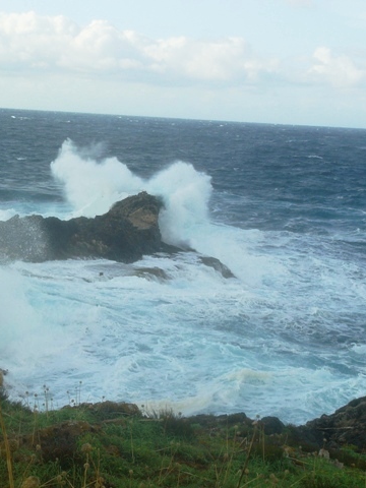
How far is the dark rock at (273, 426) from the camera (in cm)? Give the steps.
Endpoints: (261, 425), (284, 425)
Real span ≈ 36.6 cm
Span in the image = 284 - 261 = 23 px
Focal length ≈ 590 px
Distance = focal length × real span / span in the image = 590 × 36.6 / 23 = 938.9 cm
